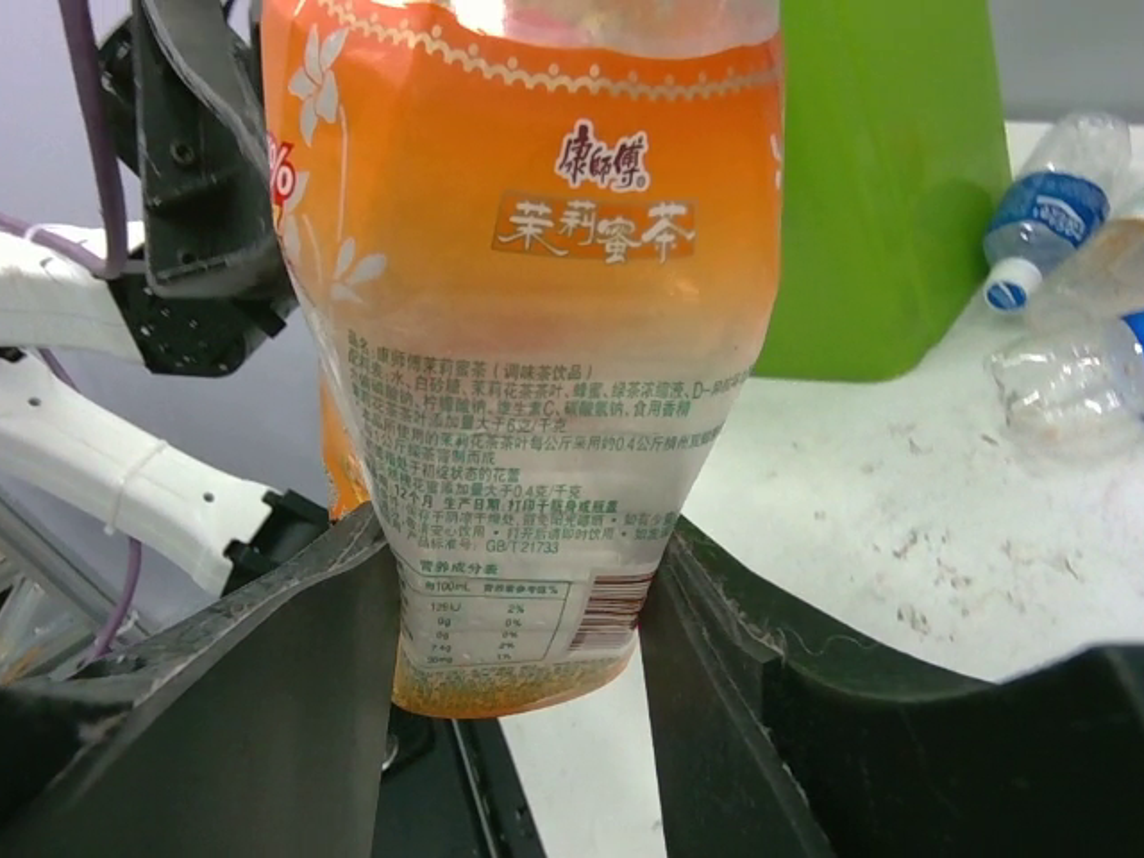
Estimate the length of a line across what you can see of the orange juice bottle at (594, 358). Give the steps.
Physical span ≈ 5.3 cm
Opposite edges: (324, 358), (755, 358)
Apparent span = 755 − 324 = 431 px
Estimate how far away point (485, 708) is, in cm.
14.5
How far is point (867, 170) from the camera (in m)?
0.481
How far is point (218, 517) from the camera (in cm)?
48.9
